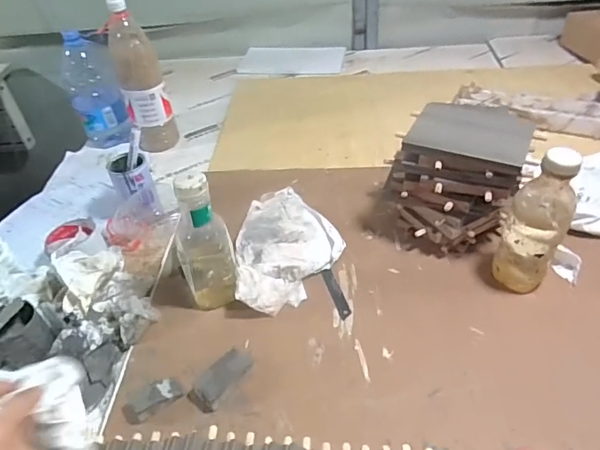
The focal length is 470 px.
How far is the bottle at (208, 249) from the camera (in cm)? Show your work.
Endpoints: (178, 174), (224, 305)
Real span ≈ 18.4 cm
Apparent span = sqrt((224 - 178)^2 + (305 - 174)^2) = 139 px
Distance from the camera = focal length * real span / apparent span = 470 * 18.4 / 139 = 62.2 cm
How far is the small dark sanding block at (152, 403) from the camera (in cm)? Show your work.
Endpoints: (124, 417), (179, 382)
Real span ≈ 7.8 cm
Apparent span = sqrt((179 - 124)^2 + (417 - 382)^2) = 65 px
Distance from the camera = focal length * real span / apparent span = 470 * 7.8 / 65 = 56.4 cm
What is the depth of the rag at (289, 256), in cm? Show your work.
Endpoints: (312, 207), (236, 299)
Real span ≈ 18.6 cm
Apparent span = sqrt((312 - 236)^2 + (299 - 207)^2) = 119 px
Distance from the camera = focal length * real span / apparent span = 470 * 18.6 / 119 = 73.5 cm
